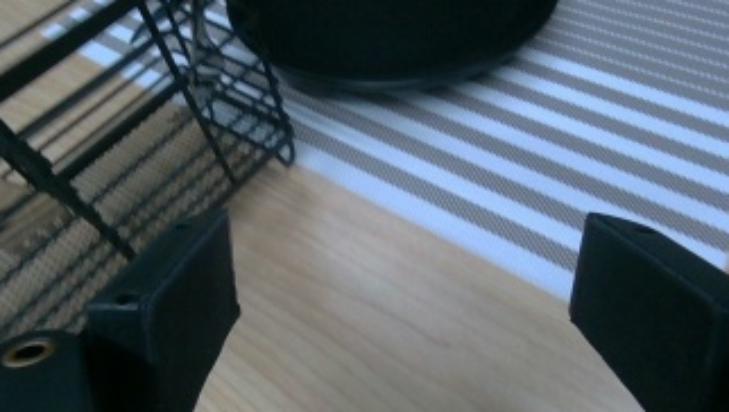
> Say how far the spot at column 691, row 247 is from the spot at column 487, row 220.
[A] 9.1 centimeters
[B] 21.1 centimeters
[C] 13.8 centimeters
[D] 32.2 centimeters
A
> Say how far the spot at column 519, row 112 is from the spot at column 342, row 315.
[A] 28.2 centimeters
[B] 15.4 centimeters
B
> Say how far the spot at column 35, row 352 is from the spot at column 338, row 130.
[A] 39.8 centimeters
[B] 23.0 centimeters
B
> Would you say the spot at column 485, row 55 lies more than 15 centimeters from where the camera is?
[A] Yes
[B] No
A
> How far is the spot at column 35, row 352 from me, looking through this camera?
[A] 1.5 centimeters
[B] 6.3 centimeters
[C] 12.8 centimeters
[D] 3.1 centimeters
B
